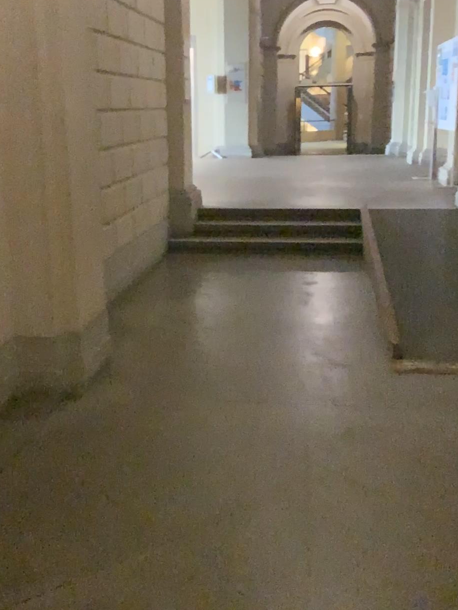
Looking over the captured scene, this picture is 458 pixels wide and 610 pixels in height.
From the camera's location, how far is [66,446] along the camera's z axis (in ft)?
11.8

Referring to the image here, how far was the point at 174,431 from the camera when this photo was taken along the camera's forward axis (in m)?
3.79

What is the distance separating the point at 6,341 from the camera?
159 inches

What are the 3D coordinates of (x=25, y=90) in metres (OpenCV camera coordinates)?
(-1.00, -1.05, 3.88)

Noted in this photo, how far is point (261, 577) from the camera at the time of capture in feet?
8.51

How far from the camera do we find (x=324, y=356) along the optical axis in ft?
16.0

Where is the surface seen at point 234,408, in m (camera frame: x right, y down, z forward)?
(0.03, 0.53, 4.08)

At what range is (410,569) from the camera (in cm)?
265

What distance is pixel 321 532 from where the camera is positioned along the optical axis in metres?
2.88

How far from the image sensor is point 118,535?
2.84m

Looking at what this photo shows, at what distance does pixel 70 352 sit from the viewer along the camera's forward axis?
166 inches

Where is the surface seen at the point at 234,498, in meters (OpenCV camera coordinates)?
(0.02, 0.75, 3.13)
